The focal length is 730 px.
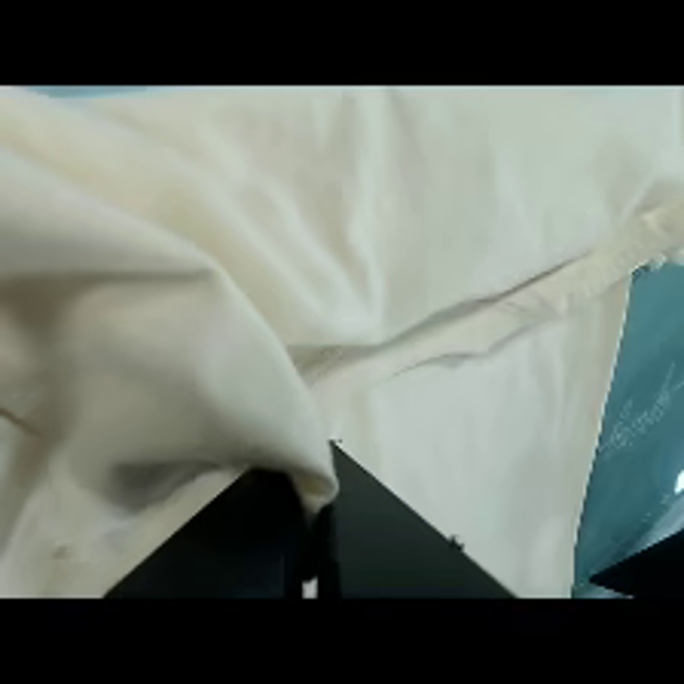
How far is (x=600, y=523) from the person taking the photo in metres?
0.512

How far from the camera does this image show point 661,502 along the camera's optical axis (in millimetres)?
591

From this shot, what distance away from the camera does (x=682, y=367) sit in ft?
1.750

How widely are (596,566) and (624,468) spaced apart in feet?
0.252

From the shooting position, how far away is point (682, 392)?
0.549 metres

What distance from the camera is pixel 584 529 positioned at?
0.493 meters

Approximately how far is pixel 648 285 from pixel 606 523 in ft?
0.581

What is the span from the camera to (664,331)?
0.490 m

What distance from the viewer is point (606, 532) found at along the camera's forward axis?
526mm

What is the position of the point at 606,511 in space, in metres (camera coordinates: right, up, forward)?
(0.201, -0.110, 0.513)

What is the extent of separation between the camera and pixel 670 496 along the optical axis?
0.602 meters

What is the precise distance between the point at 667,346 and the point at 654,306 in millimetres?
50

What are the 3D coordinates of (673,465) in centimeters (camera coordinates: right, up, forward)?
(28.3, -8.9, 58.5)

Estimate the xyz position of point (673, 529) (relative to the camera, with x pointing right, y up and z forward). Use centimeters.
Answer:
(30.6, -15.2, 63.4)

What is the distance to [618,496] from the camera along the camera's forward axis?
520mm
